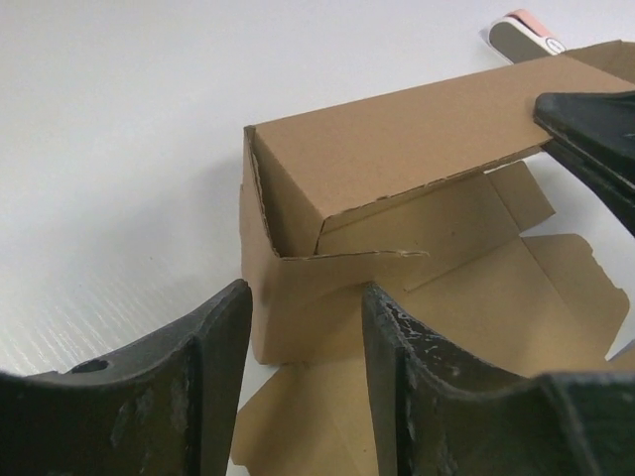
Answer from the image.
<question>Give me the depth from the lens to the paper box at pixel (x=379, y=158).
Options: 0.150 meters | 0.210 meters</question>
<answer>0.150 meters</answer>
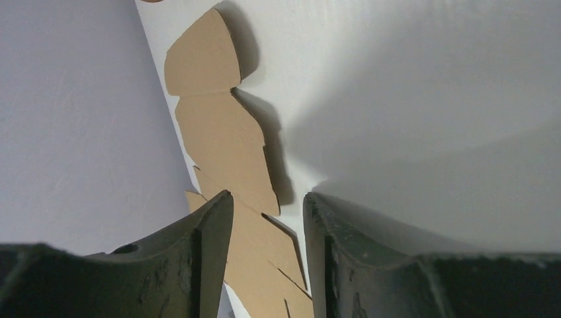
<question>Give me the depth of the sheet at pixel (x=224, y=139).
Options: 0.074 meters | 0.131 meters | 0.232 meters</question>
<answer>0.232 meters</answer>
